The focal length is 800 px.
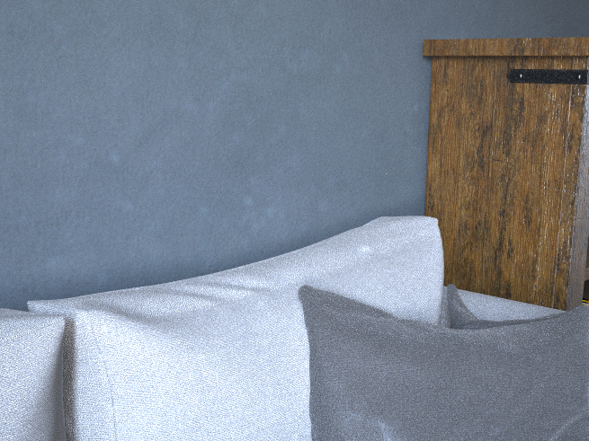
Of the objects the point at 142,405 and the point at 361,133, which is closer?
the point at 142,405

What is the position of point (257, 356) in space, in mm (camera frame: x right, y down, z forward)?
(-55, 202, 1178)

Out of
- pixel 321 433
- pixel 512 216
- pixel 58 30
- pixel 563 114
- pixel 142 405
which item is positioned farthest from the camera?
pixel 512 216

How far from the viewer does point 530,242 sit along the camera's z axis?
75.2 inches

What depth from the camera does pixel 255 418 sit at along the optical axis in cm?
115

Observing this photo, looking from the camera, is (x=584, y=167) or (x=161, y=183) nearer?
(x=161, y=183)

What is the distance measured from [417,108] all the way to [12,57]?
111 cm

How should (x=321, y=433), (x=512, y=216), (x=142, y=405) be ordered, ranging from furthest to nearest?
(x=512, y=216), (x=321, y=433), (x=142, y=405)

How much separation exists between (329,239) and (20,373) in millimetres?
776

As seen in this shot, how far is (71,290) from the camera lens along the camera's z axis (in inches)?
53.8

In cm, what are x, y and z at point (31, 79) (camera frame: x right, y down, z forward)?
(-41, -22, 126)

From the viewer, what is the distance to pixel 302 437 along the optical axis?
122 centimetres

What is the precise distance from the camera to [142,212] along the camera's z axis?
4.77ft

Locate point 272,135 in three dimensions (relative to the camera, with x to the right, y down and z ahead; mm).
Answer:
(-47, -178, 1674)

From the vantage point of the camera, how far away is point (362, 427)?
115cm

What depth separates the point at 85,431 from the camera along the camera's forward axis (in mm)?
1103

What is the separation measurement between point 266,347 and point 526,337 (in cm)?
44

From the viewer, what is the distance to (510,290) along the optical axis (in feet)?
6.45

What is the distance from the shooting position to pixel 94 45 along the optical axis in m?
1.34

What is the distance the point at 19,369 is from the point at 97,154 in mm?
511

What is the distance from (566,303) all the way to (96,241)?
1103mm

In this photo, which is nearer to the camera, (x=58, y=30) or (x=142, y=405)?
(x=142, y=405)

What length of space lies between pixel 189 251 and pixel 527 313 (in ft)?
2.40
